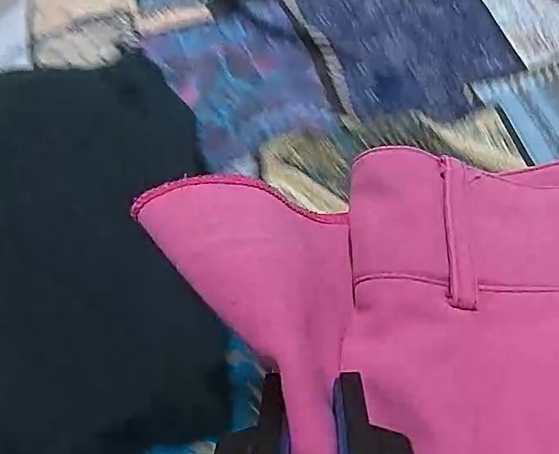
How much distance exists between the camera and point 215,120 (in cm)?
49.1

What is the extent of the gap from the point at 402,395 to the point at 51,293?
237 mm

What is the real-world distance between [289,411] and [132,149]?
27.8cm

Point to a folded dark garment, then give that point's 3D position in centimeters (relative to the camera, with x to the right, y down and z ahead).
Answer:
(53, 275), at (-13.8, 2.8, 29.3)

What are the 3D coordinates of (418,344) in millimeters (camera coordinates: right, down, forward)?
(36, 30, 127)

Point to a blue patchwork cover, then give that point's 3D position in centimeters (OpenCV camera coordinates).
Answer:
(397,33), at (12.6, -21.4, 52.7)

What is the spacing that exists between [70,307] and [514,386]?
239mm

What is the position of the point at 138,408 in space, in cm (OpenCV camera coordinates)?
(-6.9, 8.6, 23.1)

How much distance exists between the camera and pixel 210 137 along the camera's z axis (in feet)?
1.52

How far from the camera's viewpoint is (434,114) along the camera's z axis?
46.6 cm

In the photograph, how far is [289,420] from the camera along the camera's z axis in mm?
97

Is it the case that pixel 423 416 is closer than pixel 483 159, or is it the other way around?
pixel 423 416

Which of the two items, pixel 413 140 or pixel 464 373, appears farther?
pixel 413 140

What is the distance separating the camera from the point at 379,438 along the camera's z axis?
82 mm

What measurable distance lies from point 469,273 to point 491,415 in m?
0.04

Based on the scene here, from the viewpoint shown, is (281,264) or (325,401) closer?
(325,401)

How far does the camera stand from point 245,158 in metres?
0.38

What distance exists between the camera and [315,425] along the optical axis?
9.8cm

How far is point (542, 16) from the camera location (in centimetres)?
48.6
